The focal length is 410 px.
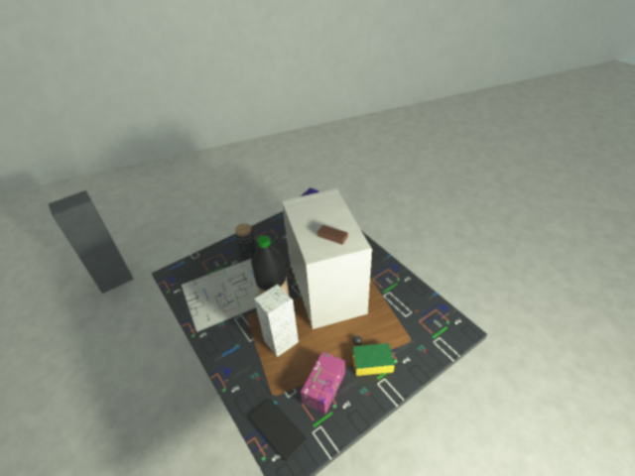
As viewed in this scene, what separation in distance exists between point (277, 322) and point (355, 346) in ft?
0.760

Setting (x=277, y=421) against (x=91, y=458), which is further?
(x=91, y=458)

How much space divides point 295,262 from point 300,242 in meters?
0.312

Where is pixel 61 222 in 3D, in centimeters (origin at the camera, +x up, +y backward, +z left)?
(7.0, -187.6, 117.5)

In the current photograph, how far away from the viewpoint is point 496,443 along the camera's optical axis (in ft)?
5.187

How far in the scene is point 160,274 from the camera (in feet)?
4.650

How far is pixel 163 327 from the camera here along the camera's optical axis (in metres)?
2.044

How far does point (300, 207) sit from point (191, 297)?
47.7cm

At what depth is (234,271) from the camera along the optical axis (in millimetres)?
1411

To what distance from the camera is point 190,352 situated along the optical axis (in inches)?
76.16

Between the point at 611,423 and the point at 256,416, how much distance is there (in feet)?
4.801

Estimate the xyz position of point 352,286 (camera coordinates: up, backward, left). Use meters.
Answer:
(-0.134, -1.143, -0.098)

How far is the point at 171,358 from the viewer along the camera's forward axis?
6.287 ft

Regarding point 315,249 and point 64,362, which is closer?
point 315,249

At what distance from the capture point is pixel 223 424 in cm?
168.1

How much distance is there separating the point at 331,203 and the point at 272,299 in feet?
1.111

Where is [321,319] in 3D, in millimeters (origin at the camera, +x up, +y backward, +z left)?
(-241, -1207, -13)

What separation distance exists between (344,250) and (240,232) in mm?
488

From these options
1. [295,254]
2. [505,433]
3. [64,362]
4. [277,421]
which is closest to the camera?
[277,421]

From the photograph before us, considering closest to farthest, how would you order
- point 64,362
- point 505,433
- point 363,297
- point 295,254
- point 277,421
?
point 277,421
point 363,297
point 295,254
point 505,433
point 64,362

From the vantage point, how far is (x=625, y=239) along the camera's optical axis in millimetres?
2340

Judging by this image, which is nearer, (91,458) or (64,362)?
(91,458)

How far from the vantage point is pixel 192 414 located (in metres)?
1.720
